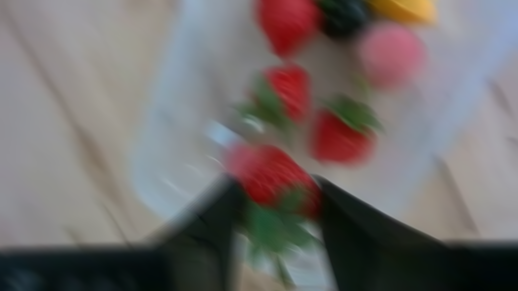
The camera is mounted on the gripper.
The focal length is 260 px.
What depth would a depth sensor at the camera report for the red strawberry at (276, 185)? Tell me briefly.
It's about 9.4 centimetres away.
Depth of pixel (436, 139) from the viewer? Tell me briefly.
15.4 centimetres from the camera.
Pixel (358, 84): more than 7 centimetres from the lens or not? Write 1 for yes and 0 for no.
1
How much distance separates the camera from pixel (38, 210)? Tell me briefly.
Maybe 21.3 centimetres.
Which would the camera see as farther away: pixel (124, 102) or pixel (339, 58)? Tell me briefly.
Pixel (124, 102) is further.
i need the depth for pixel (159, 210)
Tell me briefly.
Depth: 19.5 centimetres.
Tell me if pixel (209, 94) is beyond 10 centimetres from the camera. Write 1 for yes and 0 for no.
1
